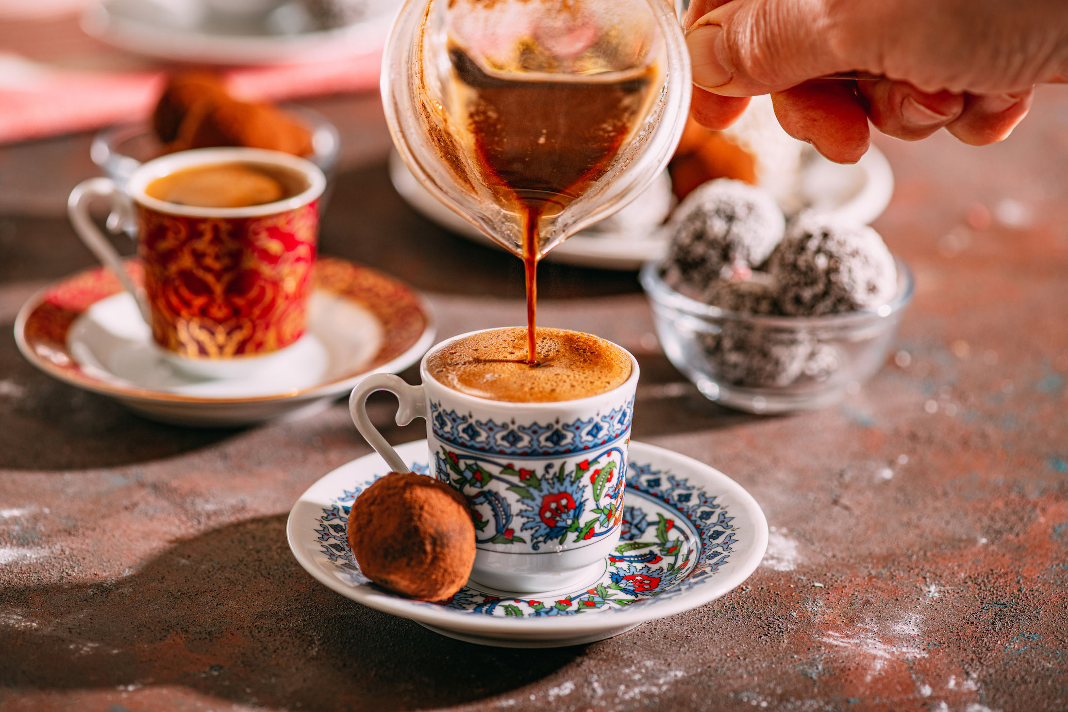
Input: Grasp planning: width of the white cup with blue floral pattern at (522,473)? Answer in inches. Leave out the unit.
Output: 2.6
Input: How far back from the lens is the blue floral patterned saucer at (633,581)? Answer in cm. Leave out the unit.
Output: 38.5
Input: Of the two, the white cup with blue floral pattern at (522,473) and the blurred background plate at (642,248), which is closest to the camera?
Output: white cup with blue floral pattern
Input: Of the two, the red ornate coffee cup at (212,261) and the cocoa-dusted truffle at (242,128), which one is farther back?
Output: cocoa-dusted truffle
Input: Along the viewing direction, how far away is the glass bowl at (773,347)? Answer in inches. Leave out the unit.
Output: 18.5
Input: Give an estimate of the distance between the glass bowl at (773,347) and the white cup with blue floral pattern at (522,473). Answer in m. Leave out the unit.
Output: 0.127
